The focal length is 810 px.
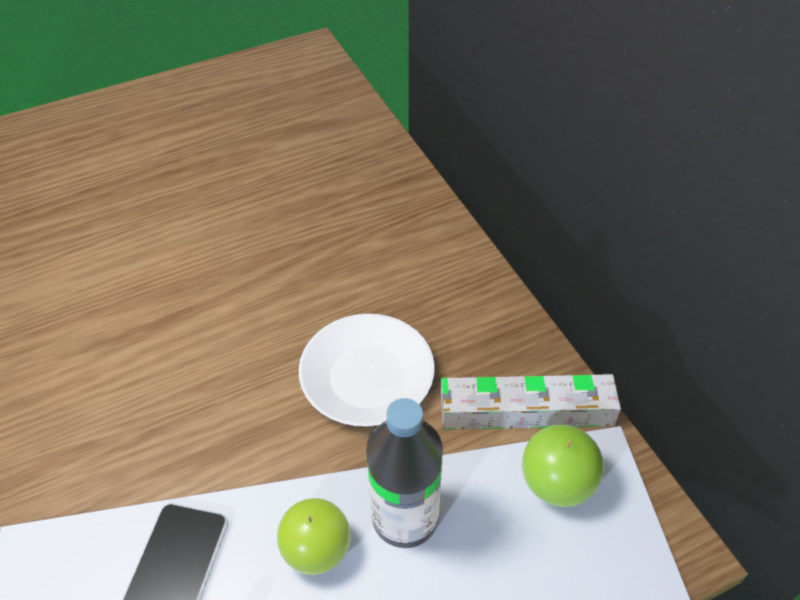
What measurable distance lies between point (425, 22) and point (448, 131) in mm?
194

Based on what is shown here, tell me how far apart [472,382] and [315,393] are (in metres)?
0.17

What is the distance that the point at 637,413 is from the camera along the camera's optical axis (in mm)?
1207

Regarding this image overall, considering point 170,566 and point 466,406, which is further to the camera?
point 466,406

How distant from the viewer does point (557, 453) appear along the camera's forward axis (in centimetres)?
78.5

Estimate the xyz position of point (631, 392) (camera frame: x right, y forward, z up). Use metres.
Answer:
(0.344, 1.202, -0.137)

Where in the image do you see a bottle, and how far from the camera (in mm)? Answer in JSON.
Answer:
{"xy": [404, 475], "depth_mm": 691}

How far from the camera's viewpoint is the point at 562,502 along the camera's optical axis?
0.79 metres

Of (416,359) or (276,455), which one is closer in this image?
(276,455)

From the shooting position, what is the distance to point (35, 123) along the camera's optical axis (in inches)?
48.52

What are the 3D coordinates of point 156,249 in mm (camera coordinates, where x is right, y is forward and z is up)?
(-320, 1065, 66)

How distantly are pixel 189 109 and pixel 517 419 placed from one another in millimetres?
725

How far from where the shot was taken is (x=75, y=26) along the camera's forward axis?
2779 millimetres

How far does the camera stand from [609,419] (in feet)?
2.88

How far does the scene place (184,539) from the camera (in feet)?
2.63

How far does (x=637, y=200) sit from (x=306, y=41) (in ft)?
2.14

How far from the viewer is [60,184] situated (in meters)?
1.15
